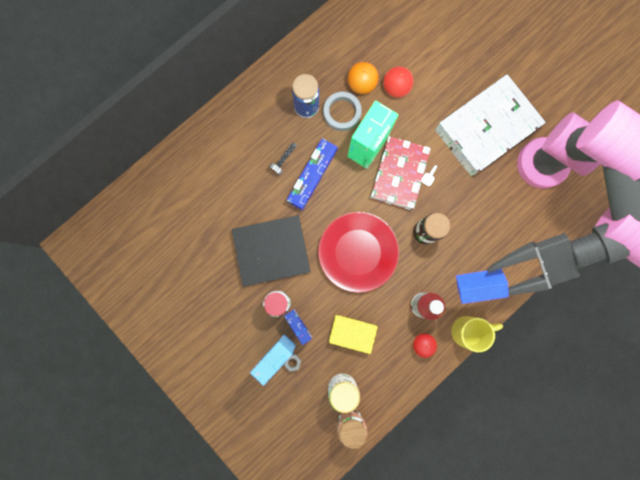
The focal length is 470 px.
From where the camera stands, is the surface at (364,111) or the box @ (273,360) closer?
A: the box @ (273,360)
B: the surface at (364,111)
A

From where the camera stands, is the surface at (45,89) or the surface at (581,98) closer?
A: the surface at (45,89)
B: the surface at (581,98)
B

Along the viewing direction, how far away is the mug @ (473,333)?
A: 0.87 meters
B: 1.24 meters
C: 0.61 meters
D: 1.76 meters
B

